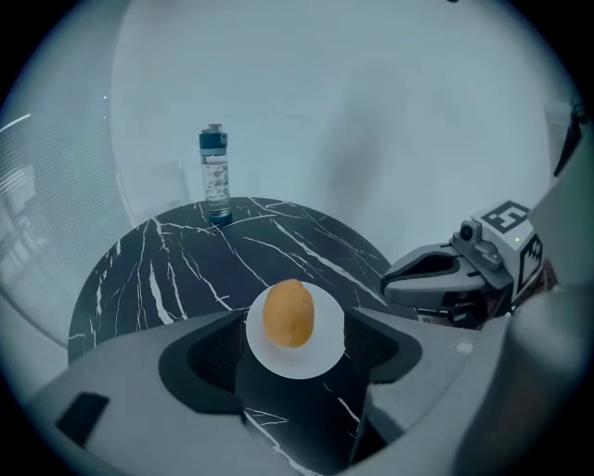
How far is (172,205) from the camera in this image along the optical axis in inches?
28.23

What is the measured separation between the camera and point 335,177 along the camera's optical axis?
1.820ft

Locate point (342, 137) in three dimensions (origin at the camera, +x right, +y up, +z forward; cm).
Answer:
(17.6, 39.5, 46.3)

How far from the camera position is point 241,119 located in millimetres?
485

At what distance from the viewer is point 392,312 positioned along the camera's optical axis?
0.751 feet

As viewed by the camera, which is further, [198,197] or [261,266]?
[198,197]

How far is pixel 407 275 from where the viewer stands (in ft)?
0.394

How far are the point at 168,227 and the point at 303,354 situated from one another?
467 mm

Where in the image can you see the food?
(290, 314)

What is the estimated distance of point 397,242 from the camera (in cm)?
60.5

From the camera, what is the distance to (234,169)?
0.628 meters

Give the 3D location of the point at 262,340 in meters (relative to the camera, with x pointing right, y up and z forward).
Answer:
(-0.046, -0.137, 0.161)

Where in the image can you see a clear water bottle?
[214,177]

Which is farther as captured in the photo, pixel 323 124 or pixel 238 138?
pixel 238 138

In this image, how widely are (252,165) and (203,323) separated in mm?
687

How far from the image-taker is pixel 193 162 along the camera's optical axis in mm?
608

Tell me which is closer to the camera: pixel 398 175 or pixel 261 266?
pixel 261 266

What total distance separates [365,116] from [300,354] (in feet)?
2.334

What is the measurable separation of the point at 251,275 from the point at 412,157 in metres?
0.705
